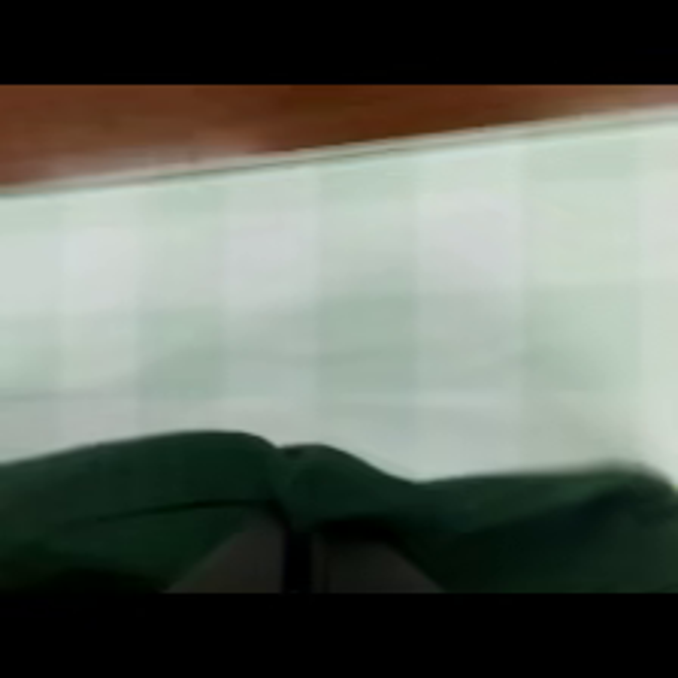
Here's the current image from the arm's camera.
does the spot at pixel <391, 476> exceed 500 mm in distance from the camera
(Y/N)
N
Is the camera more than 200 mm away from the spot at pixel <422, 331>? (Y/N)
Y
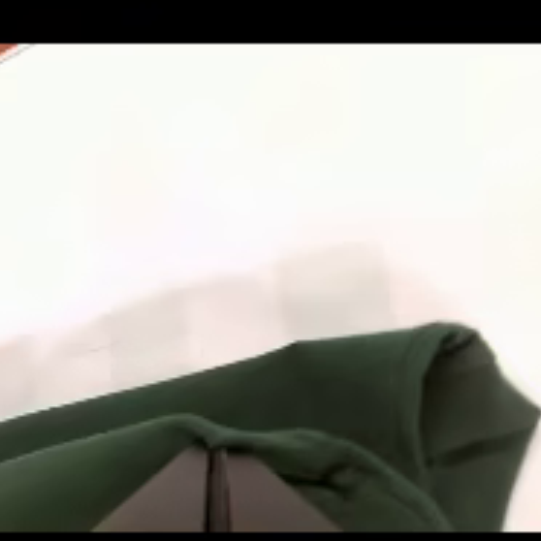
does the spot at pixel <196, 455> exceed 430 mm in distance from the camera
(Y/N)
N
Is the camera more than 100 mm away from the spot at pixel <85, 274>? (Y/N)
Y
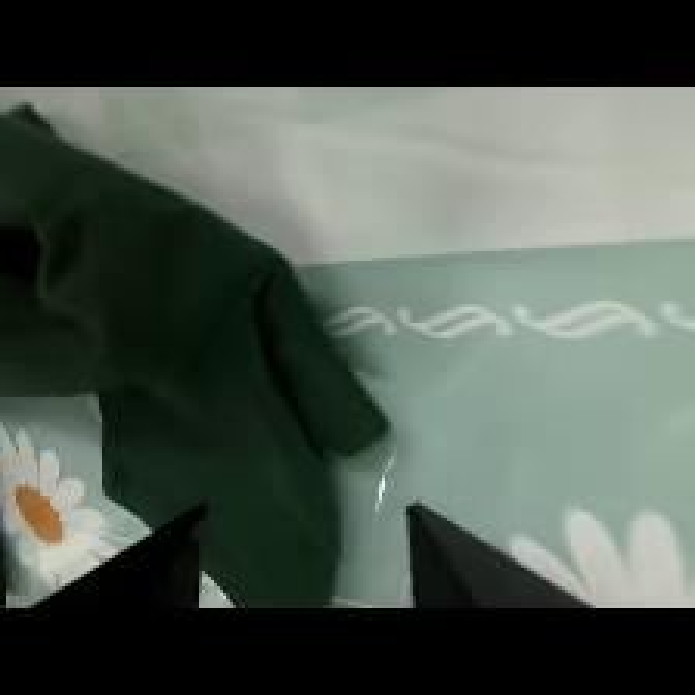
does the spot at pixel <361, 224> exceed 140 mm in distance from the camera
(Y/N)
Y
Is the camera more than 400 mm away from the spot at pixel <473, 234>? (Y/N)
N
